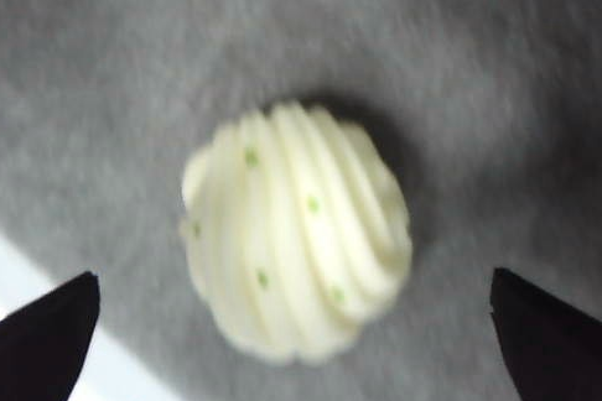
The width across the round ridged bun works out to 0.053 metres.
